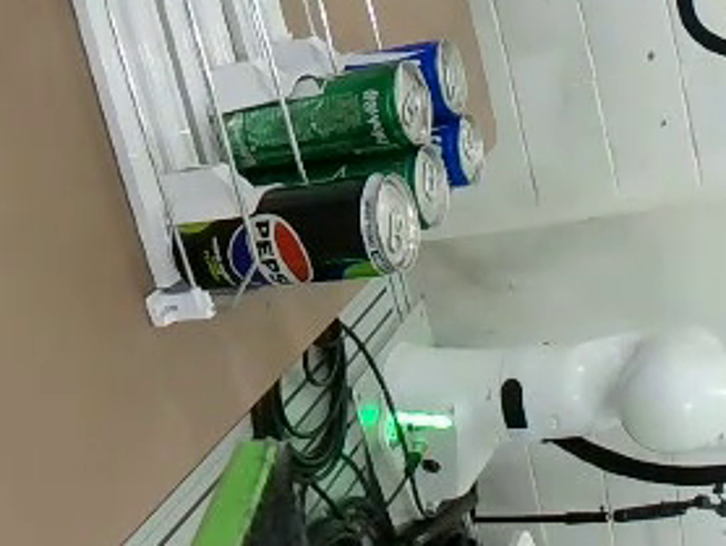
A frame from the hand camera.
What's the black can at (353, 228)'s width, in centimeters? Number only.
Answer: 5
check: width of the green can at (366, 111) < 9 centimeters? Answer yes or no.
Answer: Yes
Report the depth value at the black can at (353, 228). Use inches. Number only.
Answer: 19
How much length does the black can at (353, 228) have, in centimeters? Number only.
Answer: 14
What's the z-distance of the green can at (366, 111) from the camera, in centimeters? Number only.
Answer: 54
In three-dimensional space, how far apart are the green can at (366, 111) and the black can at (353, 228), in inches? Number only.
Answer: 3
